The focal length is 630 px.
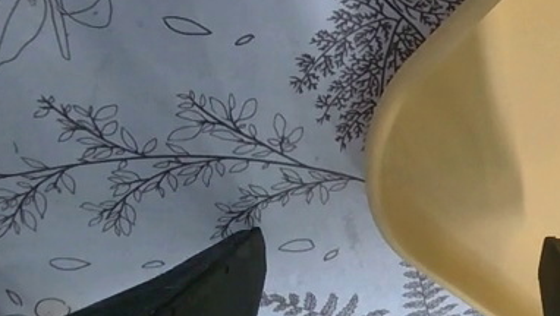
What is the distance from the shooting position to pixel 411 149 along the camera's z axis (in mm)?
143

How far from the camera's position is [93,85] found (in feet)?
0.44

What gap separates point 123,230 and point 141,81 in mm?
37

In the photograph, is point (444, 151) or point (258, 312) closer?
point (444, 151)

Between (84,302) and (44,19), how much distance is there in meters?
0.07

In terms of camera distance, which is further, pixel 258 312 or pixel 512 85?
pixel 258 312

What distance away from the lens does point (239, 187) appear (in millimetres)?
149

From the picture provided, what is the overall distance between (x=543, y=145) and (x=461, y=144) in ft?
0.07

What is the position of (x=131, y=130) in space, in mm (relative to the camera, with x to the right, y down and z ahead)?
(-30, -6, 140)

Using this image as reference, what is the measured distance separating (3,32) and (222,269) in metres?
0.06

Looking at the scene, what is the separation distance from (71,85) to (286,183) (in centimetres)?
4.9

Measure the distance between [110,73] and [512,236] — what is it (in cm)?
10.6

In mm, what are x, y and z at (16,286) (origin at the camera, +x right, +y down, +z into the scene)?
(-58, 29, 156)

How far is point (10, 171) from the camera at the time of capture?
142 mm

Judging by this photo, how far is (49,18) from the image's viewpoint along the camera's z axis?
5.04 inches

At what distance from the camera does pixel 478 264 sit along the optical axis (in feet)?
0.53

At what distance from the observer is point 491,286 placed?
0.529 ft

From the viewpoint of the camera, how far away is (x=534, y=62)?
5.41 inches

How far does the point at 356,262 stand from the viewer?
0.16m

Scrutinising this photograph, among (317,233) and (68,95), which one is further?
(317,233)

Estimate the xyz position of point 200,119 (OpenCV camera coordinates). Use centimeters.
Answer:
(-1.6, -0.8, 14.0)
